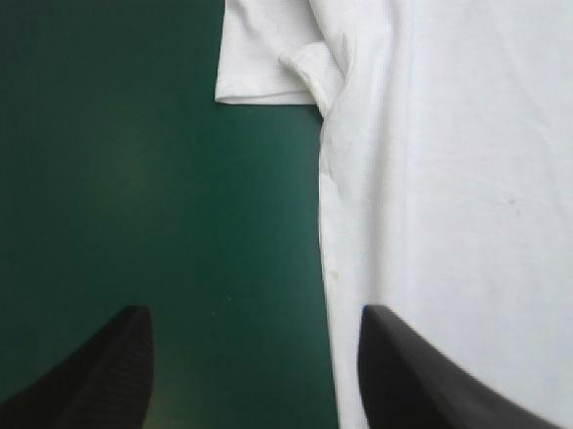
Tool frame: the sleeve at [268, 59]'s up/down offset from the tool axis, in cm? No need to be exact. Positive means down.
-5
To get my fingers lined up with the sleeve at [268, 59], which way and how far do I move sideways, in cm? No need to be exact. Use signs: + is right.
1
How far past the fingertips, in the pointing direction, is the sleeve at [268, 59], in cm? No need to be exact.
27
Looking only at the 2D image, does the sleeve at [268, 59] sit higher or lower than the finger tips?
higher
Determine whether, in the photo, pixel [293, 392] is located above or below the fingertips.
below
